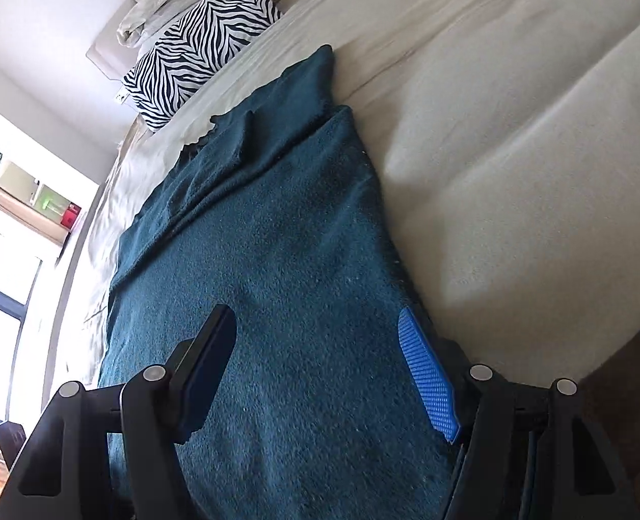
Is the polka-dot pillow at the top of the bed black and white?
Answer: It's zebra-striped, not polka-dot.
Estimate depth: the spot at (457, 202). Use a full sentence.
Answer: Judging by eye, the spot at (457, 202) is 168 mm from the camera.
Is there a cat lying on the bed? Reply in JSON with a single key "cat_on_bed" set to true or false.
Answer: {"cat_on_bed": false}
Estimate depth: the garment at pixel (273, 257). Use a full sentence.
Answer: The garment at pixel (273, 257) is at a depth of 237 mm.
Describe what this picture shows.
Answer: A gripper with two black jaws reaches over a dark teal piece of fabric spread on a beige-covered bed, with a patterned pillow near the top and a bright window area at the left.
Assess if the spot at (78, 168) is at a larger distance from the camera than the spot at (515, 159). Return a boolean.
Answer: true
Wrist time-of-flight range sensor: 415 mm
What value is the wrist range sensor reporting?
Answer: 415 mm
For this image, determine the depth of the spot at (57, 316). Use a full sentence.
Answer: The estimated depth of the spot at (57, 316) from the camera is 1215 mm.
